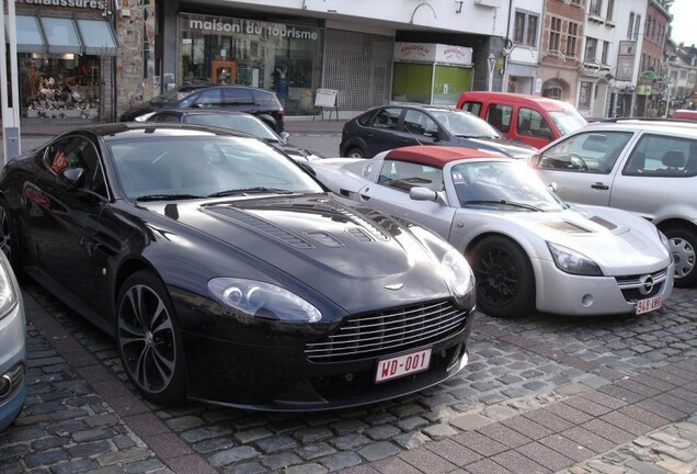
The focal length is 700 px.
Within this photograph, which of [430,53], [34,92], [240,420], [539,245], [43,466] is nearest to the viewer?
[43,466]

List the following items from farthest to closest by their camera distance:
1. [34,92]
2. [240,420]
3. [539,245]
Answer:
[34,92], [539,245], [240,420]

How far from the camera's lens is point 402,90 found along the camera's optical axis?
34375 millimetres

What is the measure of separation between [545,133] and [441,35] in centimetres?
2377

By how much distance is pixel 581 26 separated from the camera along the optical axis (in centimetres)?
4512

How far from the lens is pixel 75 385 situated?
13.4 ft

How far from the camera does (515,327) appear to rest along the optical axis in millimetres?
5754

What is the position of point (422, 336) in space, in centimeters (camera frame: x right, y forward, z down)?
(40, 380, 53)

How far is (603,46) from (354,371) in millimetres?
51195

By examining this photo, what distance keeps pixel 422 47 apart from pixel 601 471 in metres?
31.5

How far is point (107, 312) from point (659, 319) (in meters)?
4.69

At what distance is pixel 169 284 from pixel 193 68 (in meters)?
23.6

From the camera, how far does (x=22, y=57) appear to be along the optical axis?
794 inches

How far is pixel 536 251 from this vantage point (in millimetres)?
5691

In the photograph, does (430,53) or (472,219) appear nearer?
(472,219)

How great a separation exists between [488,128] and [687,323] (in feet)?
23.5

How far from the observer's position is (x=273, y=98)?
17531 mm

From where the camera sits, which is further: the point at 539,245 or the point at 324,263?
the point at 539,245

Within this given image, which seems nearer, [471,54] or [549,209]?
[549,209]

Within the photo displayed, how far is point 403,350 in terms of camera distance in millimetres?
3703

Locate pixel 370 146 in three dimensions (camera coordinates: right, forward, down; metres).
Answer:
(0.42, 13.23, -1.70)

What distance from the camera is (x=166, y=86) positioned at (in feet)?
81.9

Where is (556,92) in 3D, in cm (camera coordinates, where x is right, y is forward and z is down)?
(1313, 4450, -911)
